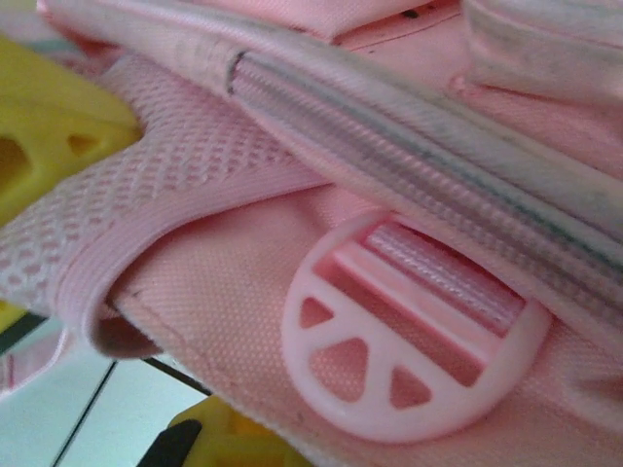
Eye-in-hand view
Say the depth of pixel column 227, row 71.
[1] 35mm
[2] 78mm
[2] 78mm
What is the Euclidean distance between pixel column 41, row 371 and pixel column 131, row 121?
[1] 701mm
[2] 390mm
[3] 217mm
[3] 217mm
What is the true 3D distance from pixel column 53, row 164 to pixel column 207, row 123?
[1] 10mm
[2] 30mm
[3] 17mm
[2] 30mm
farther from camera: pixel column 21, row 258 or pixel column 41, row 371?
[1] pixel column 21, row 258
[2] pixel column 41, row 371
[2] pixel column 41, row 371
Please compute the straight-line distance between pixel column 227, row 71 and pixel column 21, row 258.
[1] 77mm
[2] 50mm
[2] 50mm
